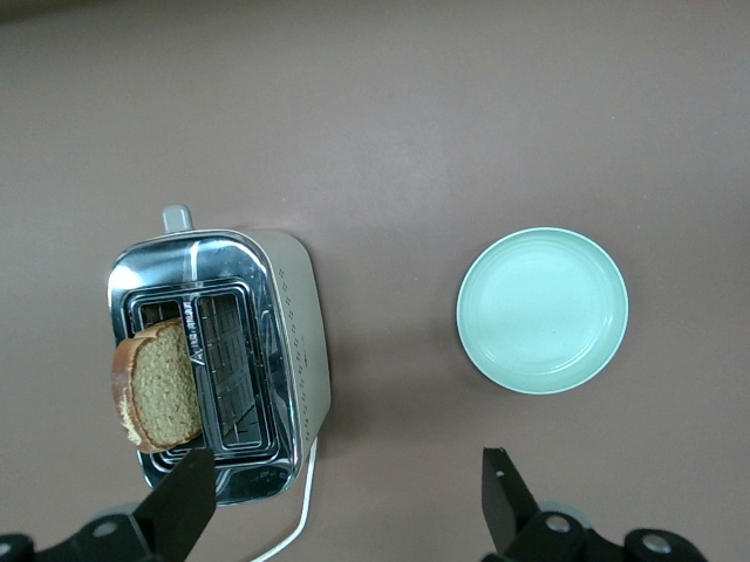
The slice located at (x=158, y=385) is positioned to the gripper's left.
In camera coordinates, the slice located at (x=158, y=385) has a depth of 37.9 centimeters.
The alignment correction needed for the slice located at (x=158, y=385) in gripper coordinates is 17.5 centimeters left and 4.0 centimeters down.
